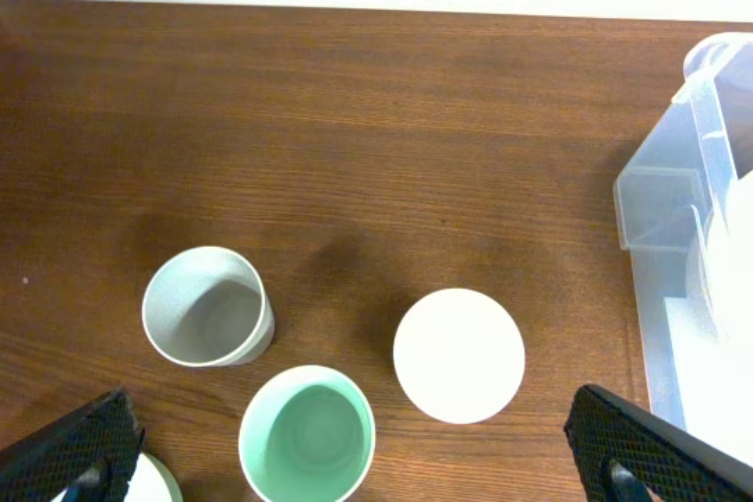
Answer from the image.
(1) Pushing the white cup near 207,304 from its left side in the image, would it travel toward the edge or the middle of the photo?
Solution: The middle
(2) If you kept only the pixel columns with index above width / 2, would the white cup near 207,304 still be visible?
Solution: No
